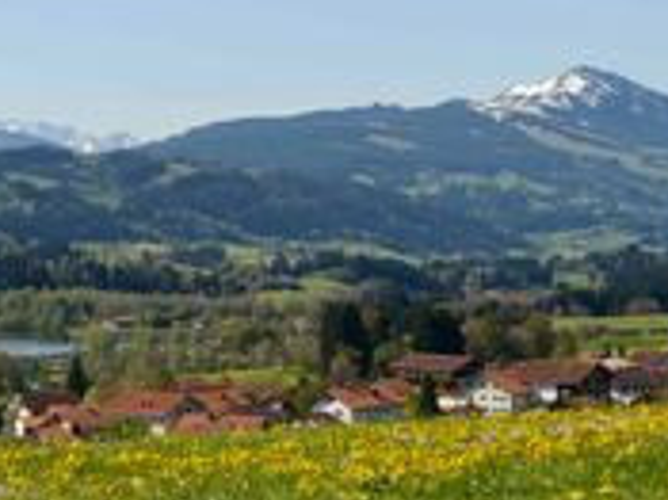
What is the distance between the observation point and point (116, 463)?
1017 inches

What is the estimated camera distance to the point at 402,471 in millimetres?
21029

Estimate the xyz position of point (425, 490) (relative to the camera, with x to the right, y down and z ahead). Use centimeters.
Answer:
(103, 271, 1942)

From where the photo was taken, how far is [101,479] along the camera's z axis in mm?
23821

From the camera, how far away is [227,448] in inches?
1107

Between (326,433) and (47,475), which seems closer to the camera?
(47,475)

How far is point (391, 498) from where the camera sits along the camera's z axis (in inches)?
741

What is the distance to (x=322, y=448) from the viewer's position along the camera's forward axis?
27.1m

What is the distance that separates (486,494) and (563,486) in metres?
0.87

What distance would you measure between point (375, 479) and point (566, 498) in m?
3.65

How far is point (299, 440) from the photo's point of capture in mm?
29135

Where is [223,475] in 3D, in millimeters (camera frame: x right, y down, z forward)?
(-1457, 2968, 22763)

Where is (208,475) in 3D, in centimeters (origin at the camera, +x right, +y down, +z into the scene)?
(-167, 299, 2297)

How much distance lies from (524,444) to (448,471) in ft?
10.1

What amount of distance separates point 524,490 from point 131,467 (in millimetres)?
7992

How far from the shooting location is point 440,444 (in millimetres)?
25714

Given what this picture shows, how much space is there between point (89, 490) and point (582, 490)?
626 centimetres

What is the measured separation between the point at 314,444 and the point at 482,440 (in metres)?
3.36

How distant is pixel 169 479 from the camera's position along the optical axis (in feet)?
73.9
